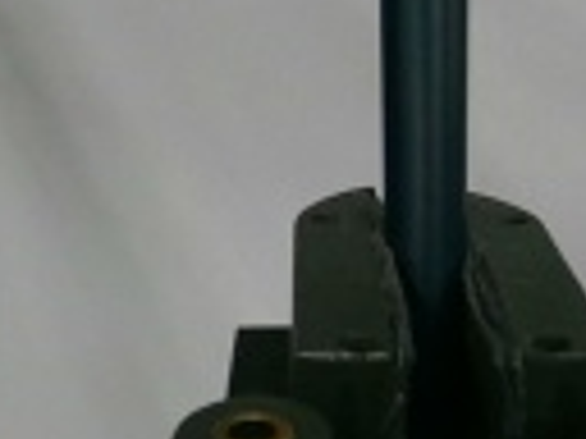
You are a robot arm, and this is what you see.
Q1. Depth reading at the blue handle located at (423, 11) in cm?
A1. Looks like 7 cm.

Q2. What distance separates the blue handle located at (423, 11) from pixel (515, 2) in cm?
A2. roughly 22 cm

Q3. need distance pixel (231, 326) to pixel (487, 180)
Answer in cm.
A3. Approximately 7 cm.

